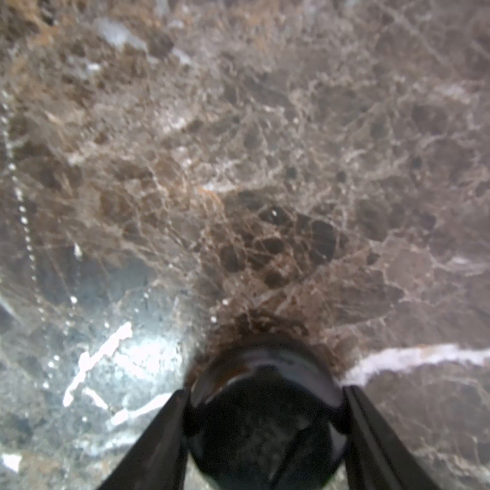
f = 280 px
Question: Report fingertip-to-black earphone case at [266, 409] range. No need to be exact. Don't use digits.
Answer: eighteen millimetres

